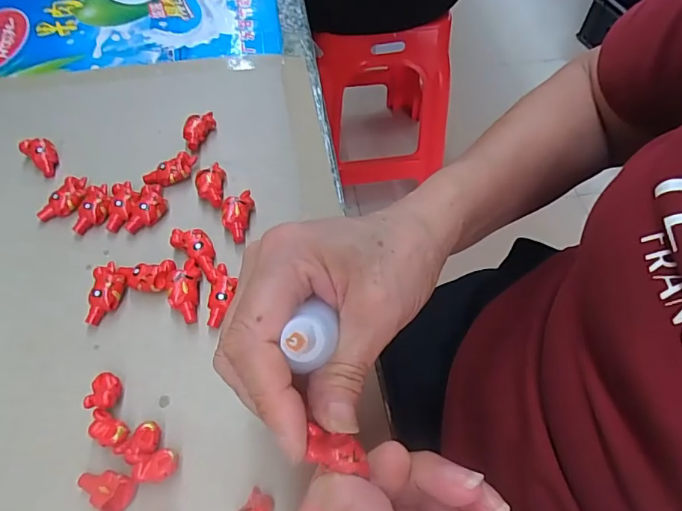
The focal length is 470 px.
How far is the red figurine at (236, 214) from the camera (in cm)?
31.0
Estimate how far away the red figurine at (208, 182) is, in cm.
32.2
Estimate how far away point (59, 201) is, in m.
0.308
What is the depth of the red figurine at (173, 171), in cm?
32.9
